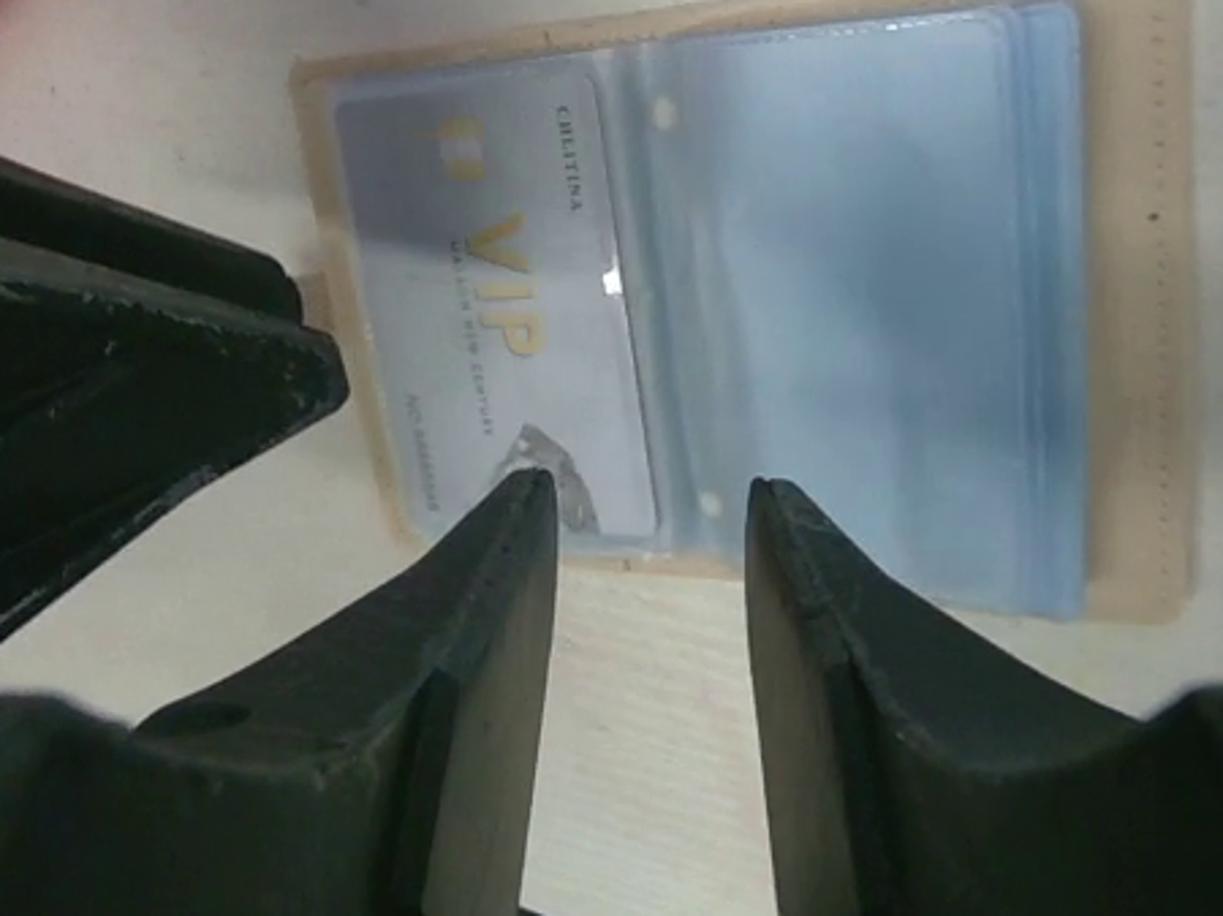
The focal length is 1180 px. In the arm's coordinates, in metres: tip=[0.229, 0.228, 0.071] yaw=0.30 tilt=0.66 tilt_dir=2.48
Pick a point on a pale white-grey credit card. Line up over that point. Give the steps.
Pale white-grey credit card: at (474, 150)
Where the gripper would land: (807, 336)
Error right in the image ≈ -0.067 m
Error up in the image ≈ 0.027 m
Image right, in the arm's axes = (cos(yaw), sin(yaw)) = (cos(0.30), sin(0.30)) = (0.955, 0.296)
Image up, in the arm's axes = (-sin(yaw), cos(yaw)) = (-0.296, 0.955)
Move = error right × image right + error up × image up = -0.067 × (0.955, 0.296) + 0.027 × (-0.296, 0.955) = (-0.072, 0.006) m
New position = tip + move = (0.229, 0.228) + (-0.072, 0.006) = (0.157, 0.234) m
Length of the move = √((-0.072)² + 0.006²) = 0.072 m
Lined up before moving (within 0.02 m)? 0.072 ≥ 0.02, so no
